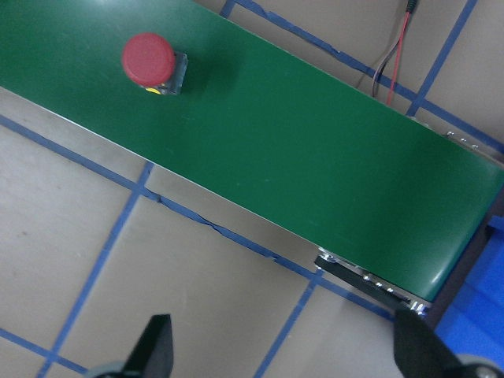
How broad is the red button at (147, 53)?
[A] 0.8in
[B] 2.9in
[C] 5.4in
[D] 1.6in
D
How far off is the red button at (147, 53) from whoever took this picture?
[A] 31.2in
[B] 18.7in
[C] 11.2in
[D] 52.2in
C
